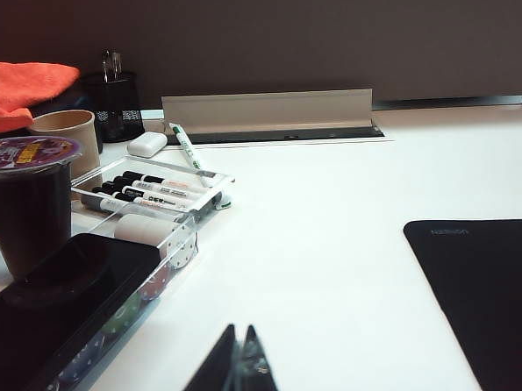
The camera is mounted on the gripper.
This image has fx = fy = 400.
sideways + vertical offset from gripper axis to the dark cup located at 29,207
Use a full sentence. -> Move the gripper 18.1 centimeters to the left and 8.5 centimeters down.
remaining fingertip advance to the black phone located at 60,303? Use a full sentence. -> The forward distance from the fingertips along the tool axis to the black phone located at 60,303 is 11.6 centimeters.
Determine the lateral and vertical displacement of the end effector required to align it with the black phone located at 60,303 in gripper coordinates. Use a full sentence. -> Move the gripper 12.8 centimeters to the left and 10.9 centimeters down.
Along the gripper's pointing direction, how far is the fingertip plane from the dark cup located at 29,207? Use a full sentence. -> The forward distance from the fingertips along the tool axis to the dark cup located at 29,207 is 19.0 centimeters.
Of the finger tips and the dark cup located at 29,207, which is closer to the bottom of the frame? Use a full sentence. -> The finger tips are closer to the bottom edge than the dark cup located at 29,207.
